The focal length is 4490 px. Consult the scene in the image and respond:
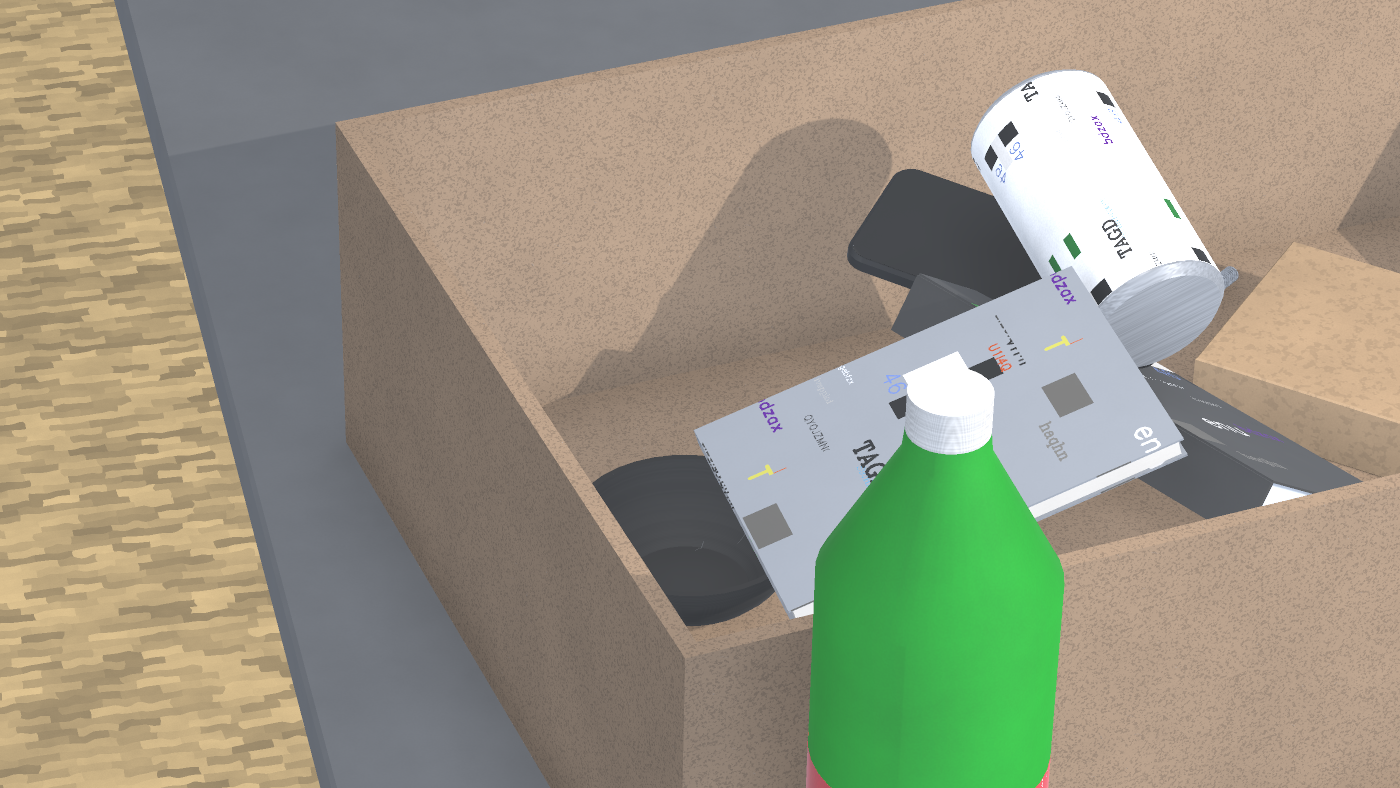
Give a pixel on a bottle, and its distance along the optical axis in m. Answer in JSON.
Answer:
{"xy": [936, 614], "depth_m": 1.542}

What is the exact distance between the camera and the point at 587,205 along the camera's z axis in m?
2.01

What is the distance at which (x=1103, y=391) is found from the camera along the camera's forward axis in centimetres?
182.1

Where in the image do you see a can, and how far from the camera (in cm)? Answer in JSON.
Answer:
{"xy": [1097, 209], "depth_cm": 188.8}

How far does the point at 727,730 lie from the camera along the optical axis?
5.467 ft

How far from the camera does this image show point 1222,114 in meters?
2.12

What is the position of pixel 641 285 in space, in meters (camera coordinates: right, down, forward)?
(-0.027, -0.049, 2.044)

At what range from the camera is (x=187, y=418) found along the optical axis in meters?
3.55

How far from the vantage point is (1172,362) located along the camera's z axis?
82.53 inches

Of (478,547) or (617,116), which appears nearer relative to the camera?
(478,547)

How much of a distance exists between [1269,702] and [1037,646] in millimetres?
239

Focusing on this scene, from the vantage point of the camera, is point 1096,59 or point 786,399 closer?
point 786,399

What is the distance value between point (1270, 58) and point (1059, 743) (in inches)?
19.51

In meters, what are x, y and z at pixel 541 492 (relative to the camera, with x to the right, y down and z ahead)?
(-0.062, 0.039, 1.765)

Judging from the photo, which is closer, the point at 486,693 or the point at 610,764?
the point at 610,764

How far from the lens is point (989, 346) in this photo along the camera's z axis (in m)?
1.86

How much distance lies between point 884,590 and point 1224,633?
0.24 metres

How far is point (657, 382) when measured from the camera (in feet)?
6.81

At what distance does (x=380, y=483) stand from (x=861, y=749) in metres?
0.47
